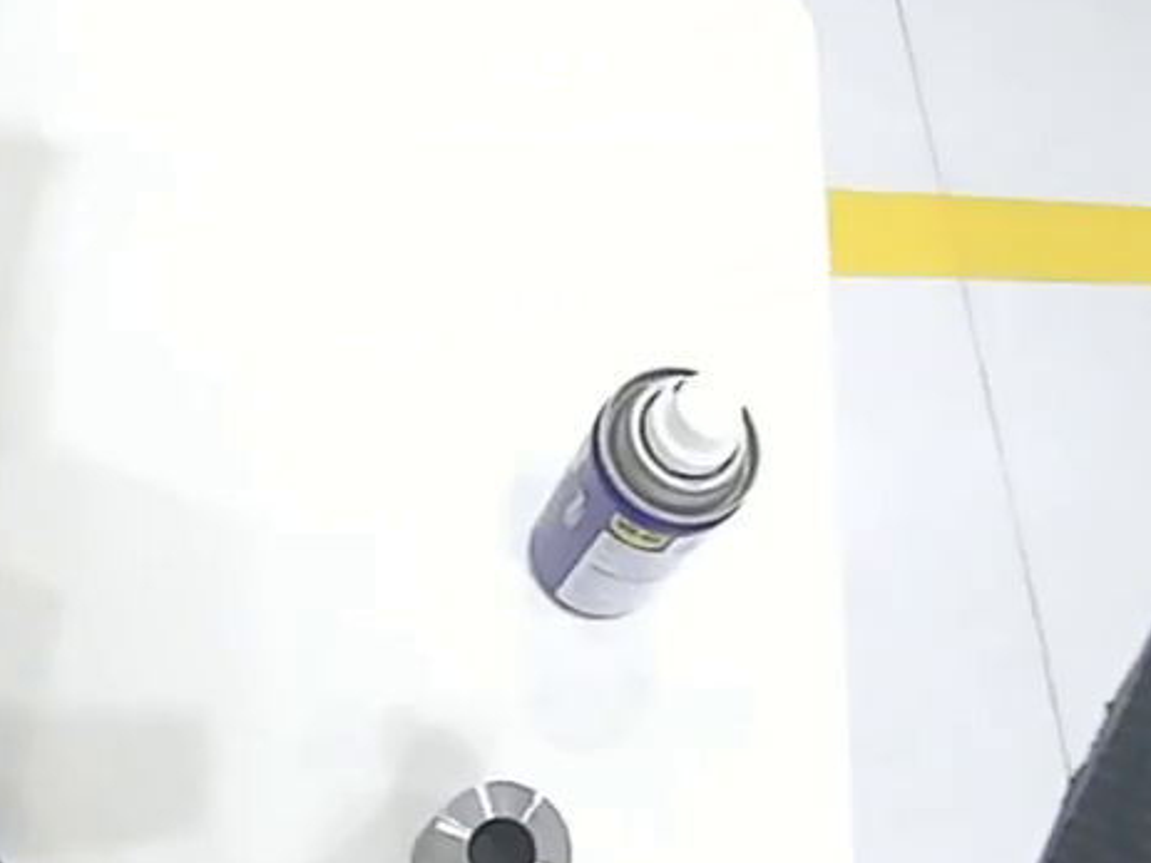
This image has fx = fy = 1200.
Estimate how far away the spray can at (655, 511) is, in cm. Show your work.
Physical span ≈ 4.0 cm
Edges: (577, 455), (700, 544)
Span in the image = sqrt((700 - 577)^2 + (544 - 455)^2) = 152 px
Depth = focal length * physical span / span in the image = 1200 * 4.0 / 152 = 31.6 cm
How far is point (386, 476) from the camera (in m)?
0.39
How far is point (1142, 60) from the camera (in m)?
1.36
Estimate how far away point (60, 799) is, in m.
0.34
